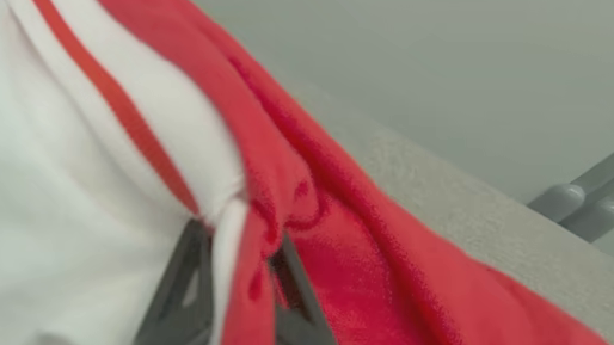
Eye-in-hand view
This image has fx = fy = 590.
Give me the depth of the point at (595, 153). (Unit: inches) About 24.9 in.
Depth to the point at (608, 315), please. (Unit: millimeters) About 246 mm.
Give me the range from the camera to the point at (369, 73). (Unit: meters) About 0.568 m.
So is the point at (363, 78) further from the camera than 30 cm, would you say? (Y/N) Y.
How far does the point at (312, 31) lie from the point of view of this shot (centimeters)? About 53.3 cm.
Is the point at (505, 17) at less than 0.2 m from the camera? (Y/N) N.
